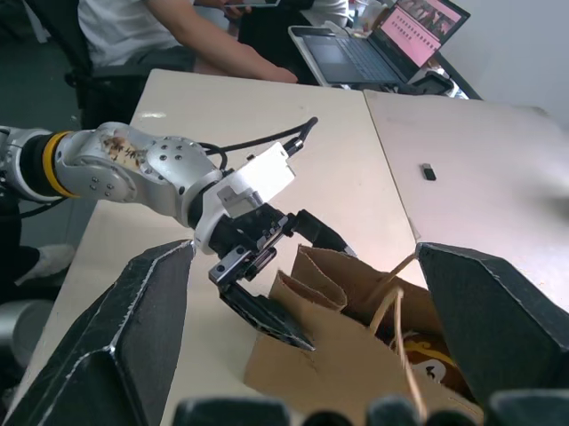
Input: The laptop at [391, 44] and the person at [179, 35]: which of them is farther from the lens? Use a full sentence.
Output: In this photo, of the laptop at [391, 44] and the person at [179, 35], the more distant one is the laptop.
